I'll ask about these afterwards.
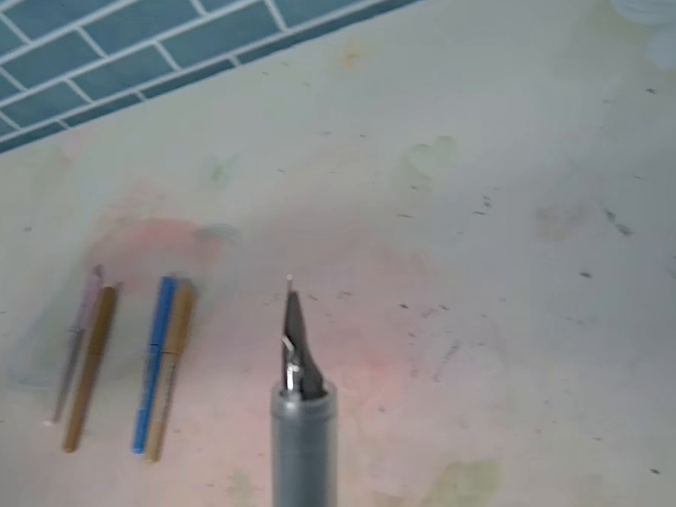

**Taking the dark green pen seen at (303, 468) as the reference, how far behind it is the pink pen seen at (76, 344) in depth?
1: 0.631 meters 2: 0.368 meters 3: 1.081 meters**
2: 0.368 meters

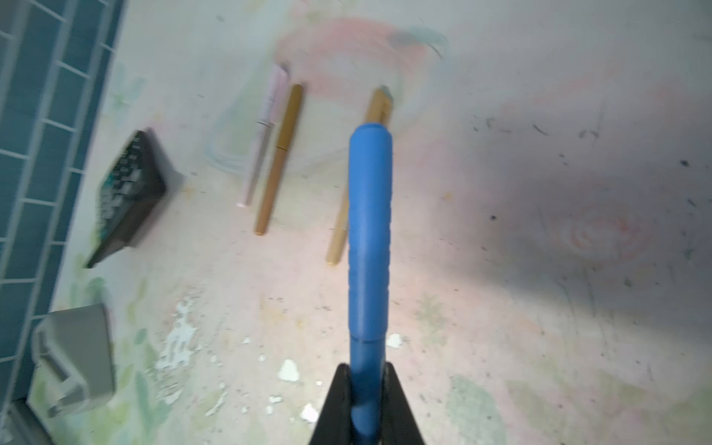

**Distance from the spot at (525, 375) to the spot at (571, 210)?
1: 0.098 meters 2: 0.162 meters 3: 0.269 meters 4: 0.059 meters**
1: 0.098 meters

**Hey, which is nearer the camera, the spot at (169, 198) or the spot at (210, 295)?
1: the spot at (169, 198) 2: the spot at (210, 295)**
2: the spot at (210, 295)

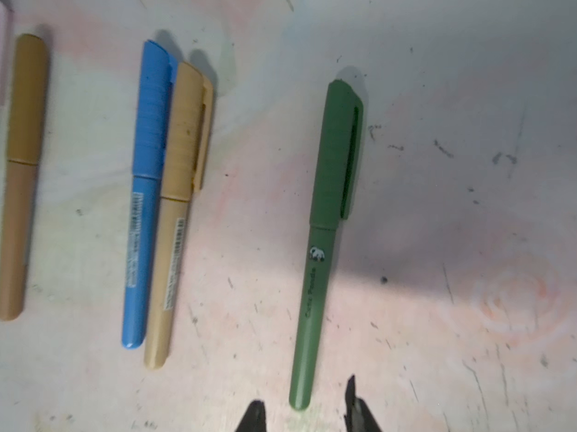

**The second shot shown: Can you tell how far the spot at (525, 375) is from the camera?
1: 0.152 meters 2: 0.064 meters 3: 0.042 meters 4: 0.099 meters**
1: 0.152 meters

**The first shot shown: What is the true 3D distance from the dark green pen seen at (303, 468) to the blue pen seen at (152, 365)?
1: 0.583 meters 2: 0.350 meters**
2: 0.350 meters

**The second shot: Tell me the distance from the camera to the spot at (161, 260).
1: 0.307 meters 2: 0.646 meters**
1: 0.307 meters

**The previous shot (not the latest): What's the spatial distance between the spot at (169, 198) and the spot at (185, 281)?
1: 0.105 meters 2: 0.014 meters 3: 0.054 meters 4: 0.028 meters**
1: 0.105 meters

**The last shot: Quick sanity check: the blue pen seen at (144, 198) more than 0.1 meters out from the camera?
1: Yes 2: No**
1: Yes

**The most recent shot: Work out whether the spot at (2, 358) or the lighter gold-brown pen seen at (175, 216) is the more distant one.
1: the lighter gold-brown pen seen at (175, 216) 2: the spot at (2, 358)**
2: the spot at (2, 358)

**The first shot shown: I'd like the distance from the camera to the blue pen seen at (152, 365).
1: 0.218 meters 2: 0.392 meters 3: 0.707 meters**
2: 0.392 meters

